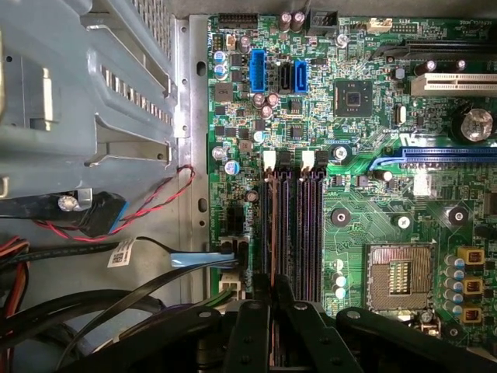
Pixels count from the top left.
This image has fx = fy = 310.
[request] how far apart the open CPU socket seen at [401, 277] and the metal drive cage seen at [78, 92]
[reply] Approximately 19.7cm.
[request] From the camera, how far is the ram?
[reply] That's 17.5cm.
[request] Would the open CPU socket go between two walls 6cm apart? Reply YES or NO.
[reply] YES.
